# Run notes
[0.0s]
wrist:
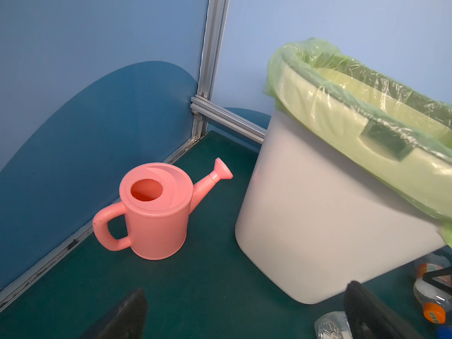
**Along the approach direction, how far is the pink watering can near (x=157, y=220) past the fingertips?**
Roughly 14.4 cm.

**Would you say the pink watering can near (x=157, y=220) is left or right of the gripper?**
Left.

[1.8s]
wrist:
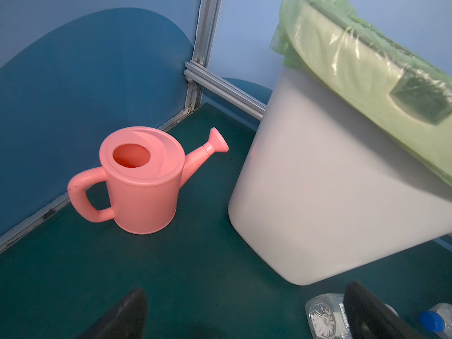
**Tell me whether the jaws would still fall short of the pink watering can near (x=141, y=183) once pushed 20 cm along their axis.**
No.

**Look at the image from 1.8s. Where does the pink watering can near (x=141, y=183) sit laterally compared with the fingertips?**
10.9 cm left.

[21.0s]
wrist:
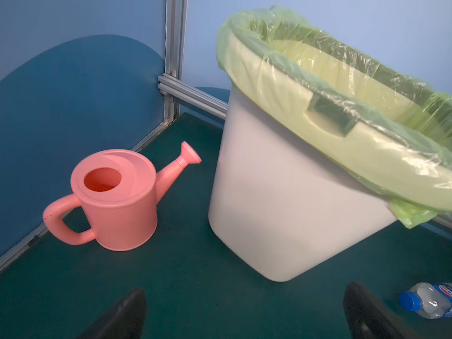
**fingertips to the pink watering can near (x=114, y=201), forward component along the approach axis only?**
Roughly 14.0 cm.

